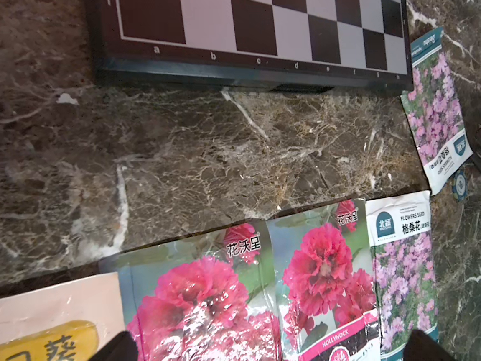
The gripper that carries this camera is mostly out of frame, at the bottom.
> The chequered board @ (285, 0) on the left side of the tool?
No
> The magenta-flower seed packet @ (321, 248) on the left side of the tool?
No
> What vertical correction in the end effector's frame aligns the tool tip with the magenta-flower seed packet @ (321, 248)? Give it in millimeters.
Down by 65 millimeters
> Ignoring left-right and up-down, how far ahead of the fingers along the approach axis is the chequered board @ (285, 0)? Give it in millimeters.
166 millimeters
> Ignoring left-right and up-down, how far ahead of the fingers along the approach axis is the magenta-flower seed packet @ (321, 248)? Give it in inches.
5.1 inches
